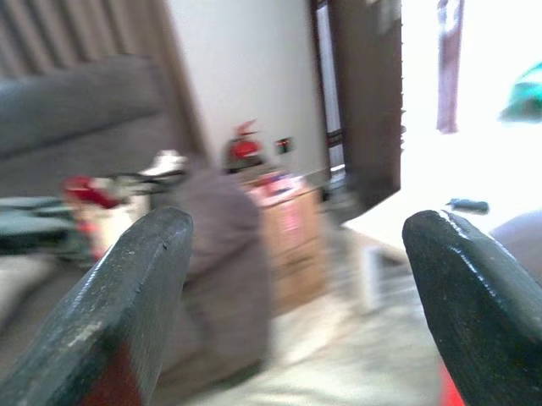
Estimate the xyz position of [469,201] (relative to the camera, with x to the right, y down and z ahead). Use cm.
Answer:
(56.4, -0.5, 96.2)

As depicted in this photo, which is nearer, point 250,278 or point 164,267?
point 164,267

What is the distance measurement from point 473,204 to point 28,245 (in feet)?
3.86

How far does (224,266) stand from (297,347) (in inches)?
16.48

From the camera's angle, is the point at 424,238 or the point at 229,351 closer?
the point at 424,238

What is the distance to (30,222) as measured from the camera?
32.94 inches

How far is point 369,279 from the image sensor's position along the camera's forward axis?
1060 millimetres

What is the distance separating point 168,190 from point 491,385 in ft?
3.02

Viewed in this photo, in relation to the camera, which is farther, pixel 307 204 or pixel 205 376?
pixel 307 204

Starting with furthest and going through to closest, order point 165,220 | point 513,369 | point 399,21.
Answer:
1. point 399,21
2. point 165,220
3. point 513,369

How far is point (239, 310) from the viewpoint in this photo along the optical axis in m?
0.88

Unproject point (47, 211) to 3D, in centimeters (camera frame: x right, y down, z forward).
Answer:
(-56.6, 1.9, 86.1)

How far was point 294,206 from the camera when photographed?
1.07 m

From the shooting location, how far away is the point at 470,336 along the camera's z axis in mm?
69

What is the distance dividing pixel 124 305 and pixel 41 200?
1.04 meters

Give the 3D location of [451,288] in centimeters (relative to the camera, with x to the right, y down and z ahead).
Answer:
(4.0, 1.9, 7.5)

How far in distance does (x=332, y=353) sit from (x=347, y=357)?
4.7 cm

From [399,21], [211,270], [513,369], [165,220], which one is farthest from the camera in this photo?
[399,21]

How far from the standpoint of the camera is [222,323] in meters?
0.86

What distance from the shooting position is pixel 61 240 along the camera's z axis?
2.913 feet

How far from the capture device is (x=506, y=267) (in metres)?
0.07

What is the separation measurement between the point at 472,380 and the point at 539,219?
0.61m

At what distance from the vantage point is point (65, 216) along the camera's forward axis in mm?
864
